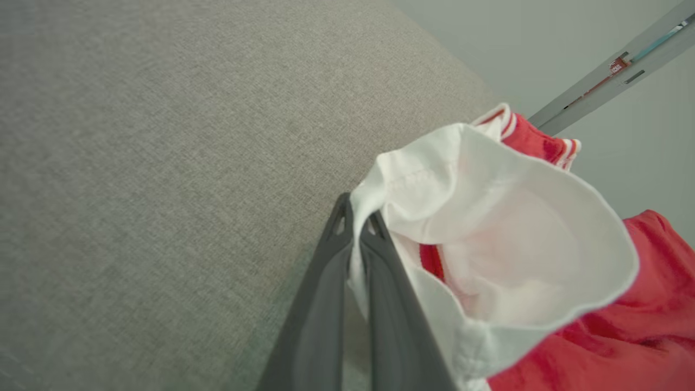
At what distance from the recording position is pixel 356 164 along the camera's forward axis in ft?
0.539

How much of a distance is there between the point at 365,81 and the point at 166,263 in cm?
18.1

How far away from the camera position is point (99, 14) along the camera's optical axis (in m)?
0.142

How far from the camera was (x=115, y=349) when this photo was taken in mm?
89

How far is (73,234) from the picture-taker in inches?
3.80

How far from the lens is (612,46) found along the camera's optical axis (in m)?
0.492

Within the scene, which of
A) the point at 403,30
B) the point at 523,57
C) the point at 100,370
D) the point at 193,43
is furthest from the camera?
the point at 523,57

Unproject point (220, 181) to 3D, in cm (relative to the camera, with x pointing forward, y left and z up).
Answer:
(12.7, 6.1, 0.3)

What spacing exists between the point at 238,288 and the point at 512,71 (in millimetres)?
717

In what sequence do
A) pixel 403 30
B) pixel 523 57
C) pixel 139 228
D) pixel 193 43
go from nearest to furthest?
pixel 139 228 → pixel 193 43 → pixel 403 30 → pixel 523 57

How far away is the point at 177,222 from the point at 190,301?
3.4 centimetres

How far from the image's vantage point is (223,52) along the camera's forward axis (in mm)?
165

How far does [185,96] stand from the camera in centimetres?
13.9

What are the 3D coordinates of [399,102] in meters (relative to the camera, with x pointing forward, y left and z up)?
(0.217, -0.044, 0.070)

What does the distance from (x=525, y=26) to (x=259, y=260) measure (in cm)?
69.8

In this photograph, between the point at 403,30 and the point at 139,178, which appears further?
the point at 403,30

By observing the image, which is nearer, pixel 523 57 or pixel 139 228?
pixel 139 228

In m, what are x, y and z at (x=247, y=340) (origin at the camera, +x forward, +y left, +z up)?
(0.106, 0.041, -0.062)

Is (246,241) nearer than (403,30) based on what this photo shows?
Yes

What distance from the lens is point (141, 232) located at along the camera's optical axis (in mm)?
106

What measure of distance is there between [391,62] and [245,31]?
130mm

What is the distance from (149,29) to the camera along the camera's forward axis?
15.1 cm

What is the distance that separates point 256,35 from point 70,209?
0.153 m
